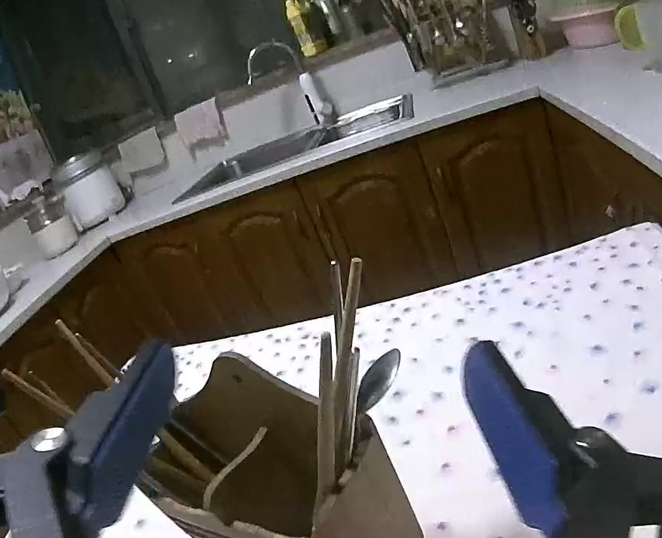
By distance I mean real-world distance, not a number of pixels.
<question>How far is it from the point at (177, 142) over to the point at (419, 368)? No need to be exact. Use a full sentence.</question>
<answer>Taking depth into account, the point at (177, 142) and the point at (419, 368) are 1680 mm apart.</answer>
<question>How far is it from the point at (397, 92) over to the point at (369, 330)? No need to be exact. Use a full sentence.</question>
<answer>Taking depth into account, the point at (397, 92) and the point at (369, 330) are 1278 mm apart.</answer>
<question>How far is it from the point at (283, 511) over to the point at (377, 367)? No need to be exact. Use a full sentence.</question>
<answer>Taking depth into account, the point at (283, 511) and the point at (377, 367) are 127 mm apart.</answer>
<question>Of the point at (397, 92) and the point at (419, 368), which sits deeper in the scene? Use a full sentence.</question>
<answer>Ranking the point at (397, 92) and the point at (419, 368) by depth, the farther comes out as the point at (397, 92).</answer>
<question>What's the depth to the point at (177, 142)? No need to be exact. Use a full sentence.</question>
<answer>The camera sees the point at (177, 142) at a depth of 1829 mm.</answer>
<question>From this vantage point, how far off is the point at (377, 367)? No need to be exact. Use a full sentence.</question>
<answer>The z-distance from the camera to the point at (377, 367) is 212 mm.</answer>
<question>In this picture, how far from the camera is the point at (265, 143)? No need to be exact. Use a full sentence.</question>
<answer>The point at (265, 143) appears at a camera distance of 1769 mm.</answer>
